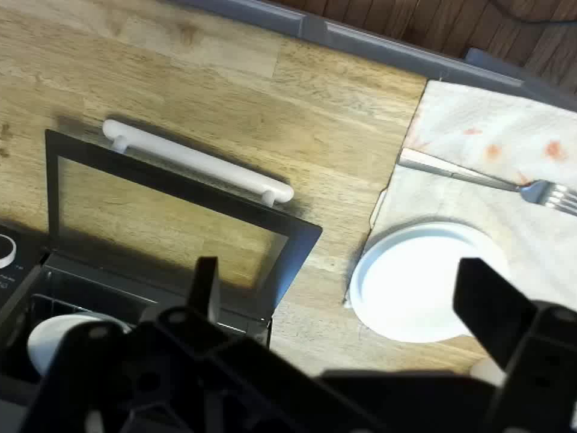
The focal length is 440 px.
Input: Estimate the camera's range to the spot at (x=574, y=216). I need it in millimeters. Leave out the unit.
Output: 482
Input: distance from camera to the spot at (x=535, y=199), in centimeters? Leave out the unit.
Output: 46.9
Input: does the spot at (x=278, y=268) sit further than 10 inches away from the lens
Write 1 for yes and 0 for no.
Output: 1
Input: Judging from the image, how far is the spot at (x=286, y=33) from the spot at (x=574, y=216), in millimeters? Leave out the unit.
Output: 350
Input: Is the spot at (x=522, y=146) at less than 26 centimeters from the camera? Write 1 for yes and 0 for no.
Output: 0
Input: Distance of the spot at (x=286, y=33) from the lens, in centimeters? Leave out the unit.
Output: 40.7
